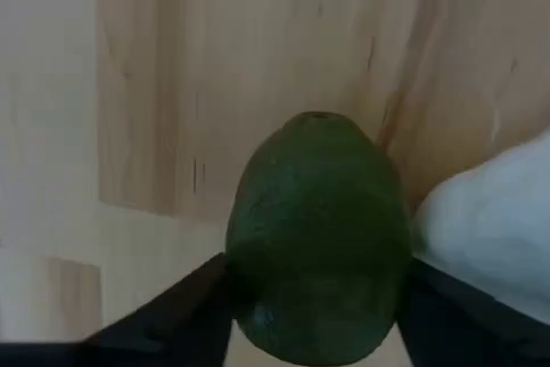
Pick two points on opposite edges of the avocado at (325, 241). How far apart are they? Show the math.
Actual size ≈ 4.8 cm
Opposite edges: (230, 216), (408, 263)
Size in pixels = √((408 − 230)² + (263 − 216)²) = 184 px
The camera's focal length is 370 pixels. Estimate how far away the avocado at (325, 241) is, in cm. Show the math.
Distance = focal length × actual size / size in pixels = 370 × 4.8 / 184 = 9.7 cm
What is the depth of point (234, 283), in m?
0.10
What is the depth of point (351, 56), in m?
0.11
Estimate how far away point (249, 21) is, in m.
0.11
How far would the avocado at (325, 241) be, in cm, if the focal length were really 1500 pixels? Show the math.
Distance = focal length × actual size / size in pixels = 1500 × 4.8 / 184 = 39.1 cm
